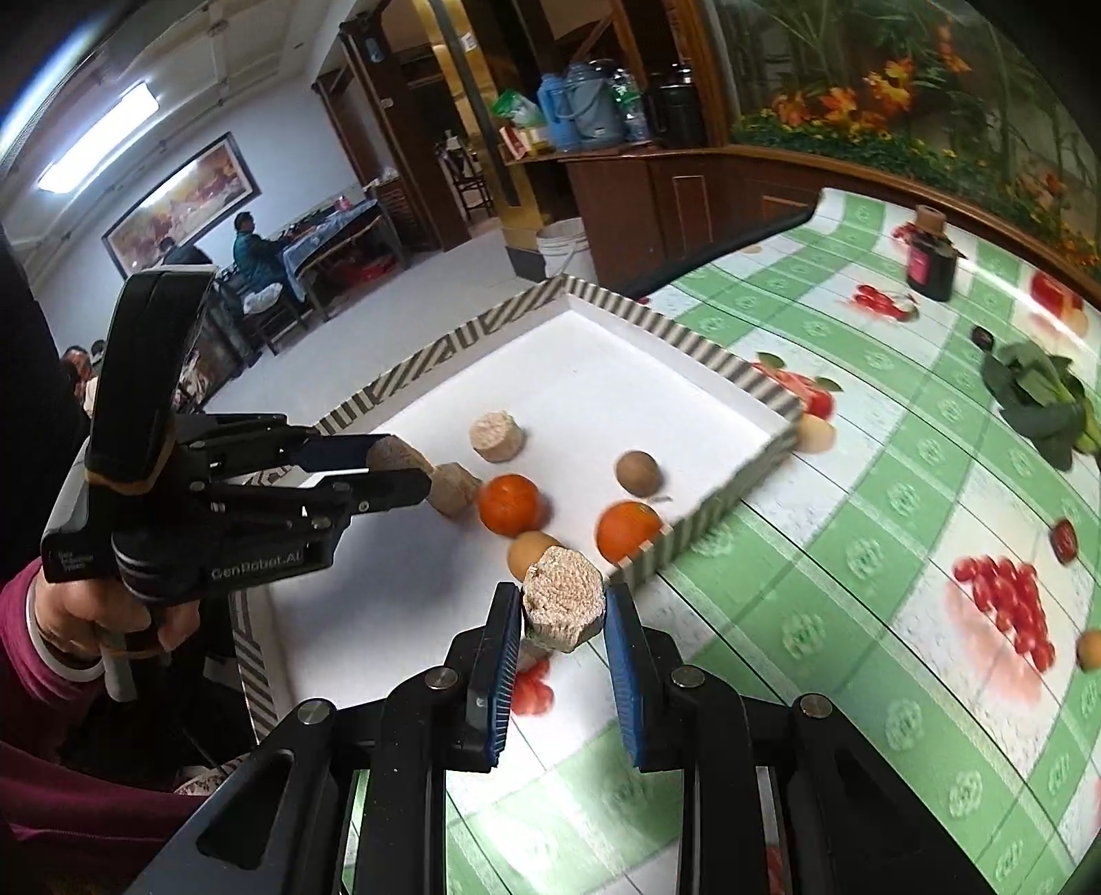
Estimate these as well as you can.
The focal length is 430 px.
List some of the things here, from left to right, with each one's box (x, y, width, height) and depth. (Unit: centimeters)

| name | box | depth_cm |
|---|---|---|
| brown round fruit | [478, 474, 66, 64] | 20.9 |
| brown round fruit | [507, 531, 55, 51] | 19.5 |
| white bucket | [536, 218, 61, 65] | 164.2 |
| brown round fruit | [595, 501, 67, 63] | 18.3 |
| brown round fruit | [615, 451, 47, 47] | 20.9 |

